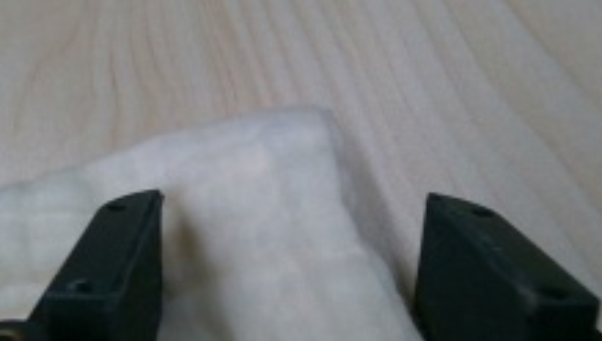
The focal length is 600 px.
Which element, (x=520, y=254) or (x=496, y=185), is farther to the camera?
(x=496, y=185)

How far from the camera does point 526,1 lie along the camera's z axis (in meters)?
0.148

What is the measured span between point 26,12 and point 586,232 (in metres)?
0.137

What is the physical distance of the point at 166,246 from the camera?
95 mm

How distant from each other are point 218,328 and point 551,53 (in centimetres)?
9.9

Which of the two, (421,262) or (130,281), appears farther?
(421,262)

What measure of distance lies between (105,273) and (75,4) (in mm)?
100

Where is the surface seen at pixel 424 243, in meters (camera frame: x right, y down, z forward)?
(0.019, 0.011, 0.095)

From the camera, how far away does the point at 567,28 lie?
14.4 cm

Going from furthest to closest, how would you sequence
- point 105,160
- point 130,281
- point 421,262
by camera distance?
point 105,160 → point 421,262 → point 130,281

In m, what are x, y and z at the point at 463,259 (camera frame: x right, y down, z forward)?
(0.022, 0.012, 0.083)

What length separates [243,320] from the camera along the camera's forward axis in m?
0.088

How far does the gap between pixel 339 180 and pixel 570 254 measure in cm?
5.0

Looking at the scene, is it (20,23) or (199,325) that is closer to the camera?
(199,325)

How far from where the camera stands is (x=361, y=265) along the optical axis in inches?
3.60

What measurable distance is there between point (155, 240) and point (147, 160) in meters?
0.033

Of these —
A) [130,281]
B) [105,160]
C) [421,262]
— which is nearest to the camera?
[130,281]

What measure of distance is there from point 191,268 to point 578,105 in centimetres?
9.1

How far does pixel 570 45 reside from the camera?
0.465 ft

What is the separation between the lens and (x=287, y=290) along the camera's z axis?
9.0cm

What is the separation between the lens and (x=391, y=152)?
12.8 cm

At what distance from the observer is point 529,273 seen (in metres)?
0.073

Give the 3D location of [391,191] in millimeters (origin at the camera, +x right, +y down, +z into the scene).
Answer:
(18, 4, 124)
